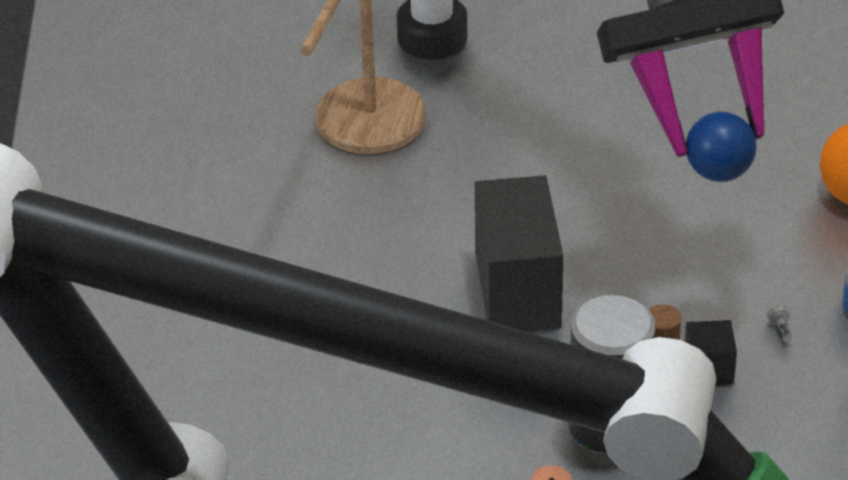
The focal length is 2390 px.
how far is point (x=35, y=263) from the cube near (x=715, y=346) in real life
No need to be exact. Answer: 65 cm
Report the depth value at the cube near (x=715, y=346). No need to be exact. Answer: 196 cm
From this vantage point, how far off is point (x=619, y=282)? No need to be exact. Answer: 208 cm
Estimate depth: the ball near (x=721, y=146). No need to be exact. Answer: 189 cm
